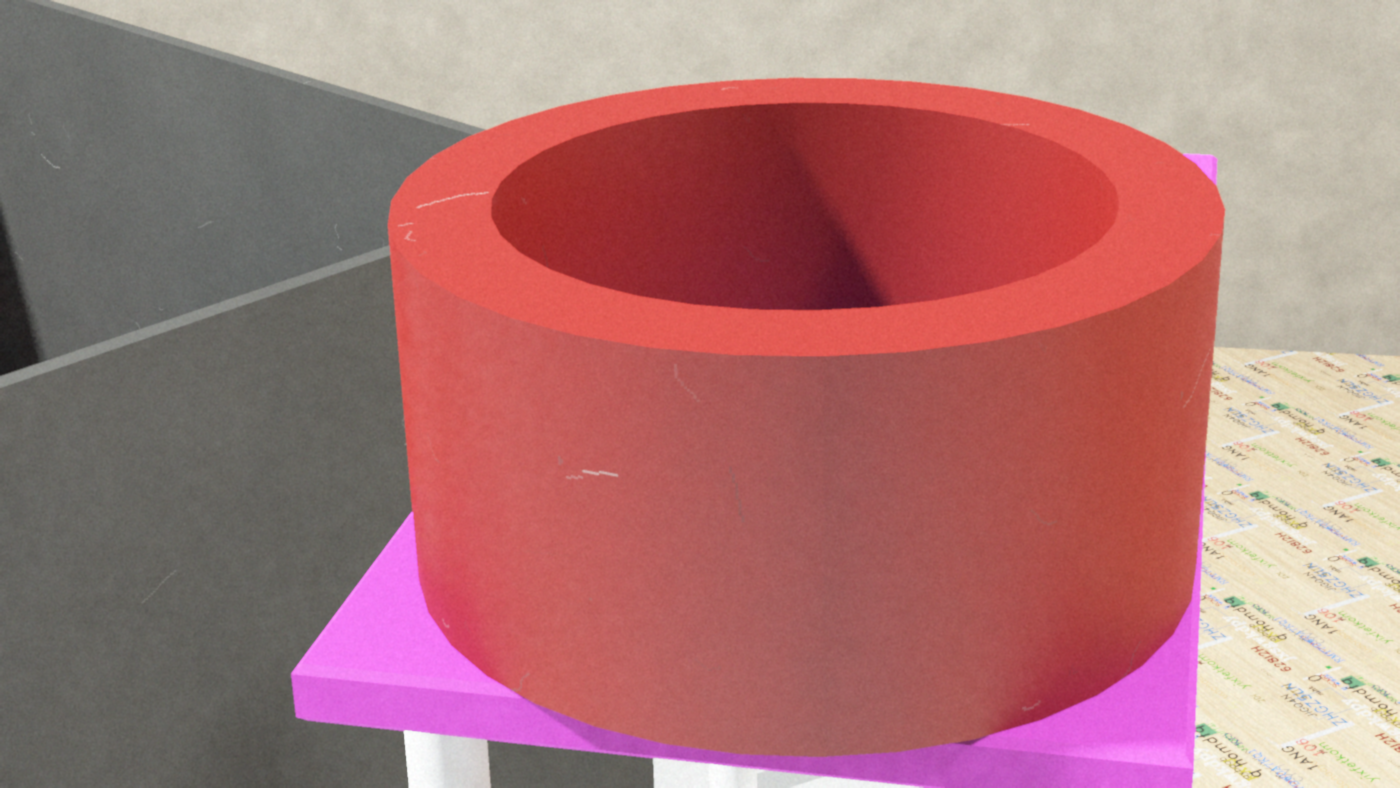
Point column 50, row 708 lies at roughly 21.0 inches from the camera.
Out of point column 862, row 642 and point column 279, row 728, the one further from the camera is point column 279, row 728.
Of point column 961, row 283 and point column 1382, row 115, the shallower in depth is point column 961, row 283.
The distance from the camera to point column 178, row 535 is 21.6 inches.
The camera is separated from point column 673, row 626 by 9.3 inches.
